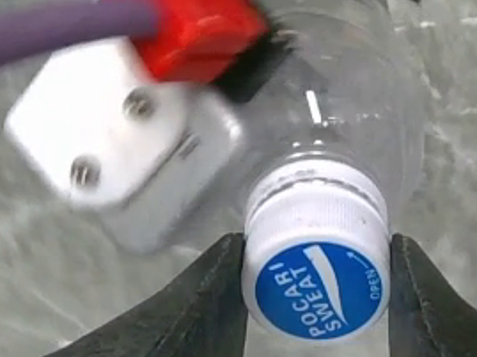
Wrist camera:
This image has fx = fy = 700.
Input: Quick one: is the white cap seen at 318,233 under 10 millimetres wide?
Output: Nope
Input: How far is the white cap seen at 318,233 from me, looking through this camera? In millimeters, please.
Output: 130 millimetres
